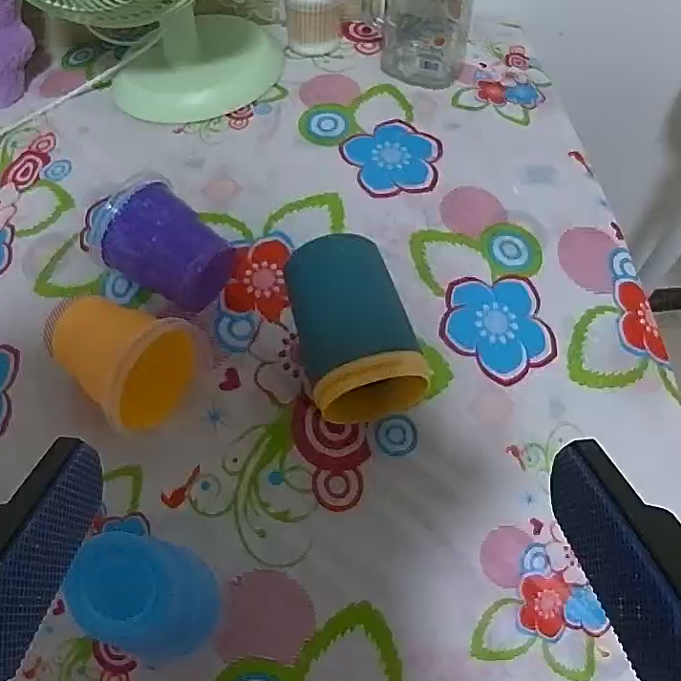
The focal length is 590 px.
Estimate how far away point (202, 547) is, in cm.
30.5
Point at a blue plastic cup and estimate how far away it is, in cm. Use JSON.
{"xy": [140, 592], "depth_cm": 22.1}
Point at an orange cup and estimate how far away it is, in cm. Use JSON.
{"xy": [130, 360], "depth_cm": 29.7}
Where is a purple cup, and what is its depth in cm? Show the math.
Position in the image: (151, 239)
Edge pixels: (109, 198), (215, 298)
Apparent size = sqrt((215 - 109)^2 + (298 - 198)^2) = 146 px
Actual size ≈ 9.7 cm
Distance from the camera = focal length * actual size / apparent size = 590 * 9.7 / 146 = 39.2 cm
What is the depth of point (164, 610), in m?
0.22
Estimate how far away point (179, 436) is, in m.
0.34
